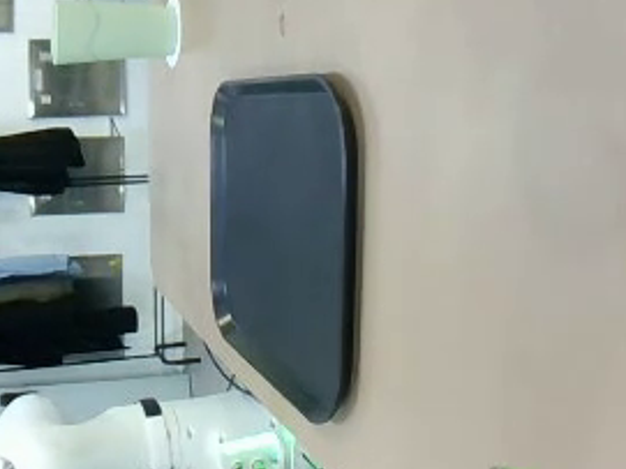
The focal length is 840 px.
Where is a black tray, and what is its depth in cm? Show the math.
Location: (285, 153)
Opposite edges: (284, 79), (284, 393)
Span in the image = 393 - 79 = 314 px
Physical span ≈ 26.2 cm
Distance = focal length × physical span / span in the image = 840 × 26.2 / 314 = 70.1 cm
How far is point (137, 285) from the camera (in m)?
4.582
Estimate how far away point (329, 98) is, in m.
0.571
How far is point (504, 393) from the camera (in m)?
0.413
